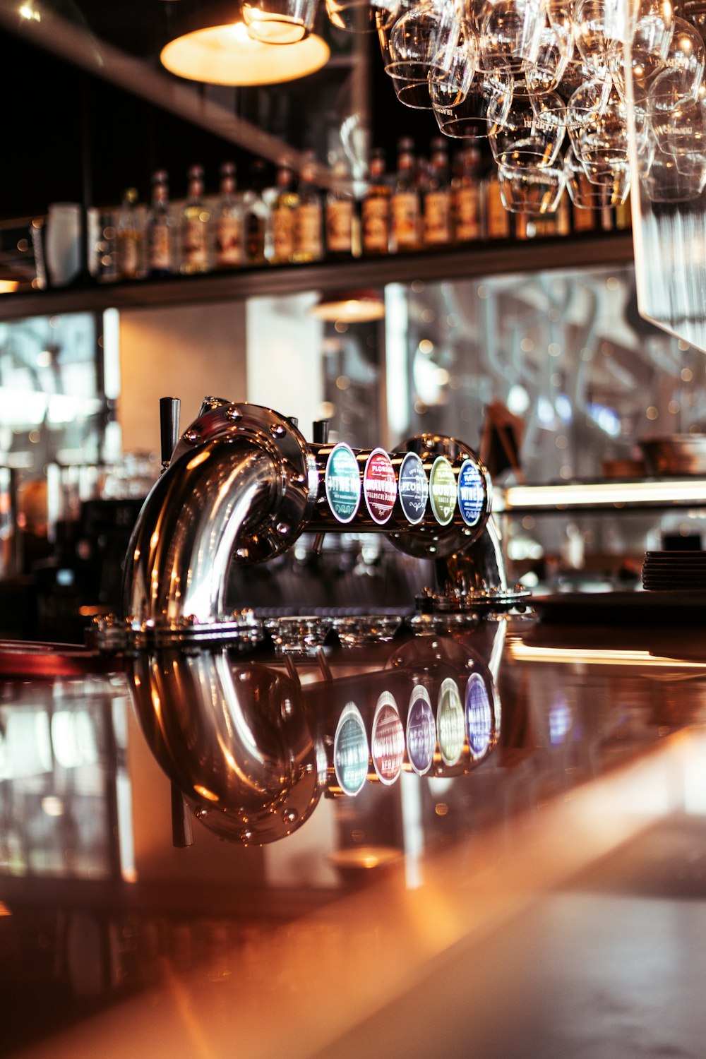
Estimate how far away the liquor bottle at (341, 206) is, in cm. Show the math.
Edge pixels: (339, 159), (339, 253)
Physical size ~ 28.4 cm
Size in pixels = 253 - 159 = 94 px
Focal length ~ 1120 px
Depth = focal length * physical size / size in pixels = 1120 * 28.4 / 94 = 338.4 cm
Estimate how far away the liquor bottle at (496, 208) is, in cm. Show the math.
Edge pixels: (495, 170), (498, 238)
Physical size ~ 19.7 cm
Size in pixels = sqrt((498 - 495)**2 + (238 - 170)**2) = 68 px
Depth = focal length * physical size / size in pixels = 1120 * 19.7 / 68 = 324.5 cm
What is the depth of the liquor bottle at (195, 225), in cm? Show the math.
Edge pixels: (194, 165), (195, 273)
Physical size ~ 34.7 cm
Size in pixels = sqrt((195 - 194)**2 + (273 - 165)**2) = 108 px
Depth = focal length * physical size / size in pixels = 1120 * 34.7 / 108 = 359.9 cm
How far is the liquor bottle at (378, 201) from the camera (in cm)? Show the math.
Edge pixels: (378, 148), (374, 253)
Physical size ~ 31.6 cm
Size in pixels = sqrt((378 - 374)**2 + (253 - 148)**2) = 105 px
Depth = focal length * physical size / size in pixels = 1120 * 31.6 / 105 = 337.1 cm
